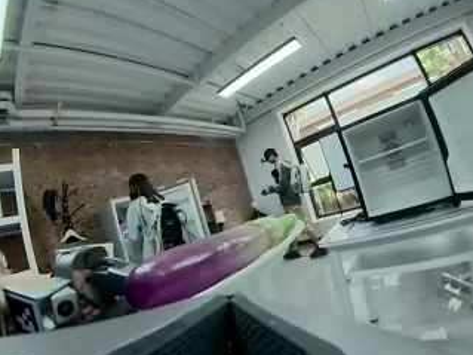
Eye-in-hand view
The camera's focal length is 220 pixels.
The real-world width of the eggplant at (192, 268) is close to 0.037 m.
